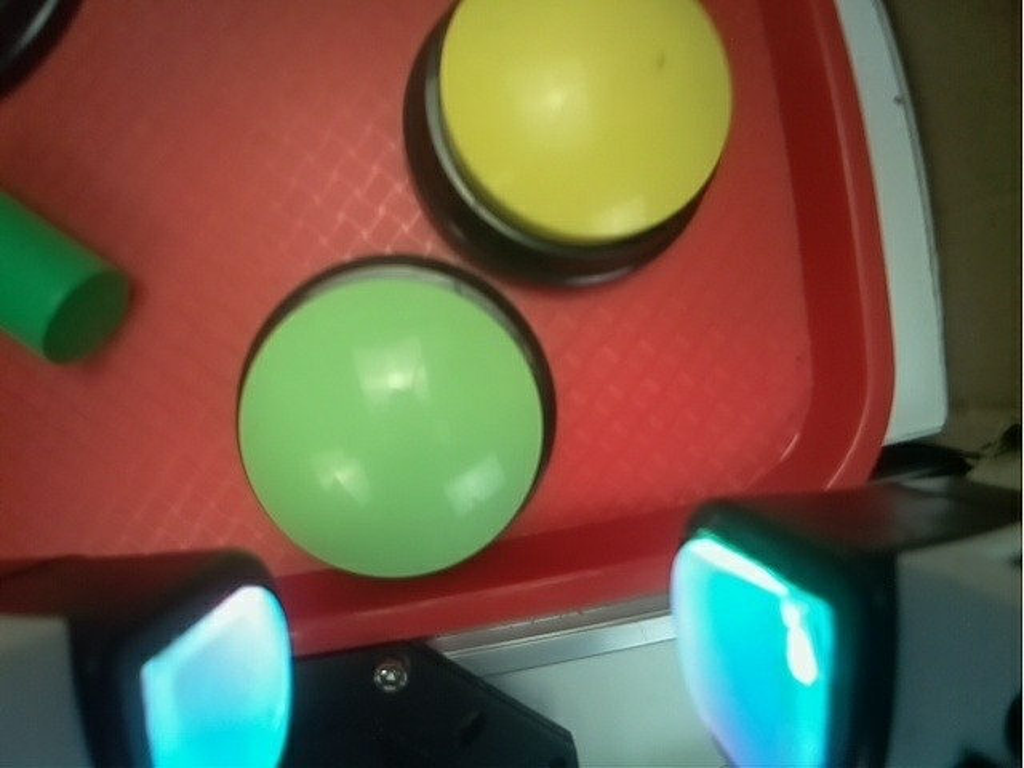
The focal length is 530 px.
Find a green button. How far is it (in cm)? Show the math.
Pixel: (392, 434)
Edge pixels: (396, 256), (396, 578)
Apparent size = 578 − 256 = 322 px
Real size ≈ 7.9 cm
Distance = focal length × real size ÷ apparent size = 530 × 7.9 ÷ 322 = 13.0 cm
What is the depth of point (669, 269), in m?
0.16
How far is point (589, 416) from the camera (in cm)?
16.1
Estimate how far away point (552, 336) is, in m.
0.16
